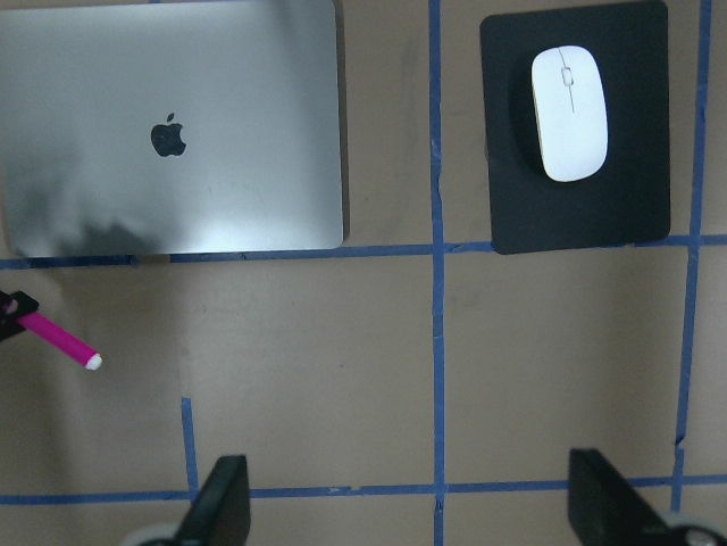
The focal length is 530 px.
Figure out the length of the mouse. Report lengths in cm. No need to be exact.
approximately 11 cm
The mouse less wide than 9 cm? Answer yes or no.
yes
